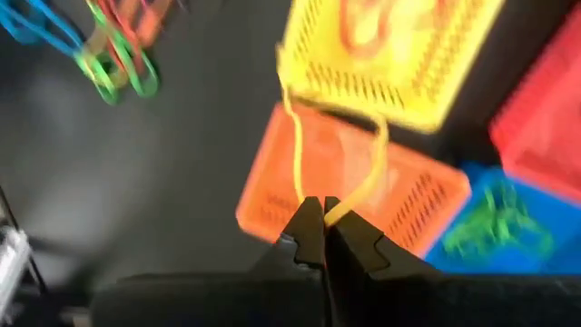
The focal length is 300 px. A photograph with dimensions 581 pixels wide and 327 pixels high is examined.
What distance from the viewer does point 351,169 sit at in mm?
275

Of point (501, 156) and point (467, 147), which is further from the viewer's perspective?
point (467, 147)

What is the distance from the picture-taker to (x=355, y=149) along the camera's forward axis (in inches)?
10.53

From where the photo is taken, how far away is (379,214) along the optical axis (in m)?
0.29

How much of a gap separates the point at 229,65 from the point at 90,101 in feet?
0.48

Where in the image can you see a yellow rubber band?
[297, 139]

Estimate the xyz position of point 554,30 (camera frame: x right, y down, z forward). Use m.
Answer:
(0.199, -0.099, 0.219)

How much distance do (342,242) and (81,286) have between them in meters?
0.45

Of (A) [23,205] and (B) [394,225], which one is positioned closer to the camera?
(B) [394,225]

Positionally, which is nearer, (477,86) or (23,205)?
(477,86)

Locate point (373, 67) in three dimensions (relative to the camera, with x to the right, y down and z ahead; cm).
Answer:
(6.8, -7.8, 23.9)

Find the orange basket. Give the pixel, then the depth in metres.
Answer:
(336, 182), 0.282 metres

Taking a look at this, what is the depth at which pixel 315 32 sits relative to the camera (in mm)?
233

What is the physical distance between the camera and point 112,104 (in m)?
0.28

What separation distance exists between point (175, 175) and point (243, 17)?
0.549 feet

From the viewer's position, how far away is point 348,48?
9.29 inches

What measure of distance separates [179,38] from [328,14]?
0.418ft

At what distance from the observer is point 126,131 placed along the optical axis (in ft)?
0.96

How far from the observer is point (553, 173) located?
229 millimetres
